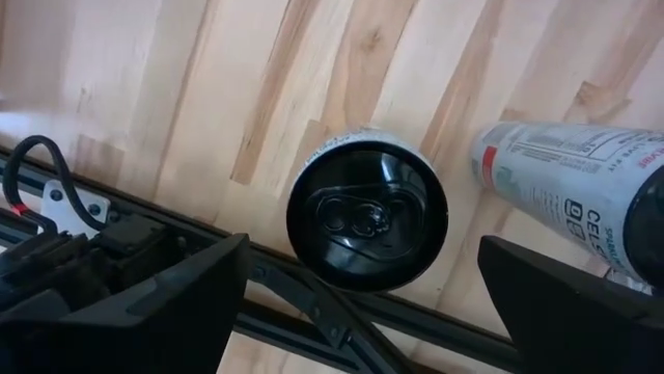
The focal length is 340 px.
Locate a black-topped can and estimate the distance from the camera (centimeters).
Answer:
[367, 212], 11.3 centimeters

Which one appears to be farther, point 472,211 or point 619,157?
point 472,211

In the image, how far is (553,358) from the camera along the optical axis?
0.076m

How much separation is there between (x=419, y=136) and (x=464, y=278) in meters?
0.128

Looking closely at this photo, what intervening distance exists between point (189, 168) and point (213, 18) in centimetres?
11.5

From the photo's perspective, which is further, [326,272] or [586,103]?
[586,103]

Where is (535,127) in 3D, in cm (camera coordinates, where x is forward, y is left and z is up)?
(19.5, -11.7, 3.7)

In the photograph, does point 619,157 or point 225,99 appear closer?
point 619,157

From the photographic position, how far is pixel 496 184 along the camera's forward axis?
214 millimetres

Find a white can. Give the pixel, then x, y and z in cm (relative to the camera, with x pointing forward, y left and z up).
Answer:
[581,192], at (13.2, -9.8, -0.1)

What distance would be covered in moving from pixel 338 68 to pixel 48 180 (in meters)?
0.238

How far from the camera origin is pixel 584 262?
0.277 metres

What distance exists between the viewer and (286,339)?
280mm

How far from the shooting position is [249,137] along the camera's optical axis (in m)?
0.263

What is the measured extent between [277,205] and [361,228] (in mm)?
171

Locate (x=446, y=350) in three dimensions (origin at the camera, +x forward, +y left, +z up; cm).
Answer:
(29.3, -9.8, -14.1)

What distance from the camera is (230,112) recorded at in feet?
0.850

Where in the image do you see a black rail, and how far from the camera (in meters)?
(342, 311), 0.240 meters

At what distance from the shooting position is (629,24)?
0.234m

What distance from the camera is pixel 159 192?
0.908 feet
